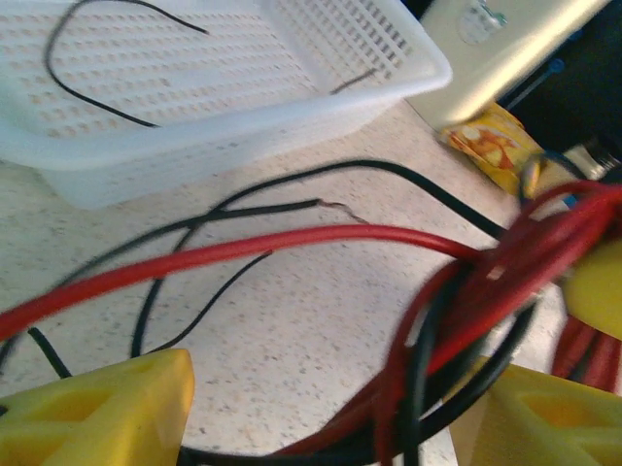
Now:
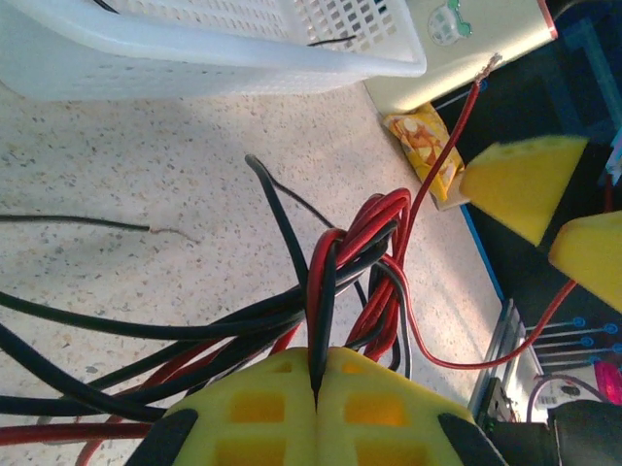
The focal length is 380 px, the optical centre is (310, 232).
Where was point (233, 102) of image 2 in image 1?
[266, 164]
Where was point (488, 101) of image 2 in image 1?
[569, 79]
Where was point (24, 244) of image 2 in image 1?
[90, 324]
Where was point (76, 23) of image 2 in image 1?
[49, 158]
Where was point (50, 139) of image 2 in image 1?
[106, 237]
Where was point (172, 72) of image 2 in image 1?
[177, 160]
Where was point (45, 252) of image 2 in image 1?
[106, 328]
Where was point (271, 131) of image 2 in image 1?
[308, 180]
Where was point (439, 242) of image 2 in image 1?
hidden
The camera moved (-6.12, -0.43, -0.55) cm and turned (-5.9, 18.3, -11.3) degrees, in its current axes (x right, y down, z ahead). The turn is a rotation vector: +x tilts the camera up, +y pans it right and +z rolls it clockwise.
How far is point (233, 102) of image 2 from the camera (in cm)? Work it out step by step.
In image 1: (266, 164)
Lens distortion: small
With the camera's turn undone = (266, 164) rotated by (5.9, -18.3, 11.3) degrees = (152, 93)
Parallax in x = 152 − 233 = -81 px
Pixels from centre = 152 − 310 = -158 px
Depth = (focal length × move right − pixels from centre × move ahead) ÷ parallax = (380 × (-6.12) − (-158) × (-0.55)) ÷ (-81) = (-2325.6 − 86.9) ÷ (-81) = -2412.5 ÷ (-81) = 29.8 cm
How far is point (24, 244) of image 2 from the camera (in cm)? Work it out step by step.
In image 1: (90, 324)
Lens distortion: small
With the camera's turn undone = (90, 324) rotated by (5.9, -18.3, 11.3) degrees = (-127, 233)
Parallax in x = -127 − 24 = -151 px
Pixels from centre = -127 − 310 = -437 px
Depth = (focal length × move right − pixels from centre × move ahead) ÷ parallax = (380 × (-6.12) − (-437) × (-0.55)) ÷ (-151) = (-2325.6 − 240.35) ÷ (-151) = -2565.95 ÷ (-151) = 17.0 cm
